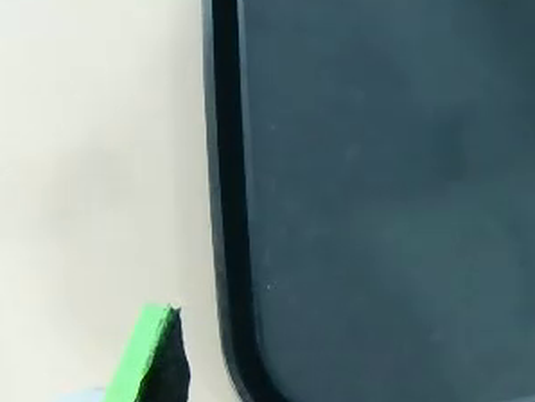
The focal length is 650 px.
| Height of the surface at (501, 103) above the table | 0 millimeters |
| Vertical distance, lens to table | 269 millimeters |
